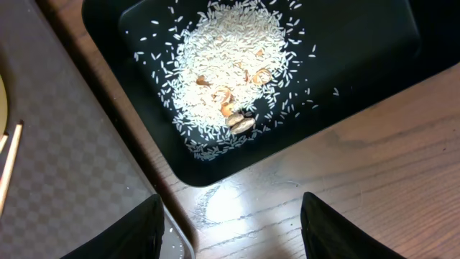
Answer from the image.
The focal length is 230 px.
the rice located at <223, 72> depth from viewpoint ... 22.2 centimeters
lateral and vertical end effector move to the rice located at <223, 72> ... 0.5 centimeters left, 2.7 centimeters up
